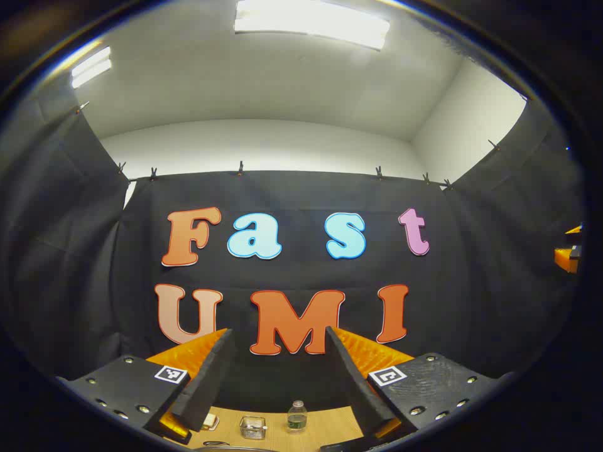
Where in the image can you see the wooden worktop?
(330, 421)

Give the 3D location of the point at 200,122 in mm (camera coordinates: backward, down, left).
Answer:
(-1415, -1070, 870)

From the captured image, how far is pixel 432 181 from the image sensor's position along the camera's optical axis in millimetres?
912

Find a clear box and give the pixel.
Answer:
(252, 428)

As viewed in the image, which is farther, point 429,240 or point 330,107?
point 330,107

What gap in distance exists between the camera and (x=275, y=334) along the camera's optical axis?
0.588 meters

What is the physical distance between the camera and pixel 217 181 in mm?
665

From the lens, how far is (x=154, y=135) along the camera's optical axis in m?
1.246

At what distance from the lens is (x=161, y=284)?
22.07 inches

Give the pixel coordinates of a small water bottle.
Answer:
(296,416)

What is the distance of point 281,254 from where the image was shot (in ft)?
2.080

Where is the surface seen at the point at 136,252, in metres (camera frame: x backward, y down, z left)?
(-0.561, 0.113, 0.613)

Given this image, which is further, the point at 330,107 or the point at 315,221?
the point at 330,107

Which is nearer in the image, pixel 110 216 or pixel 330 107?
pixel 110 216

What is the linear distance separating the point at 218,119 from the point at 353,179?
151.5 cm

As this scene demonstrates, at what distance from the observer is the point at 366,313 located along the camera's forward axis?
640 mm

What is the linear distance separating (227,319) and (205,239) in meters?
0.320

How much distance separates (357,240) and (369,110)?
1.732 meters

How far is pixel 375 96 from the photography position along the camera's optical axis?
4.725 ft

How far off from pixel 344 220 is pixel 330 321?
1.335ft
